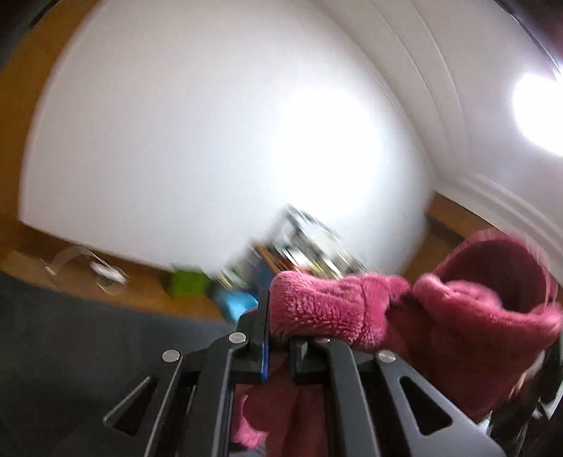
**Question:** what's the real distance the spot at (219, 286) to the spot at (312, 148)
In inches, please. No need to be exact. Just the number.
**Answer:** 55

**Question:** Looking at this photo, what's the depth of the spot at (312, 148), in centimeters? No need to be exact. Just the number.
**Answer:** 167

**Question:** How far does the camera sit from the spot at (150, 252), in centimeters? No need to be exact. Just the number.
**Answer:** 146

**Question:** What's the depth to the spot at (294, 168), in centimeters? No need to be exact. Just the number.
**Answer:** 170

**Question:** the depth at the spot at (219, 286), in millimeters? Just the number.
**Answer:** 1711

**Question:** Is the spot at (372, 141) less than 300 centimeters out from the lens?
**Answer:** Yes.

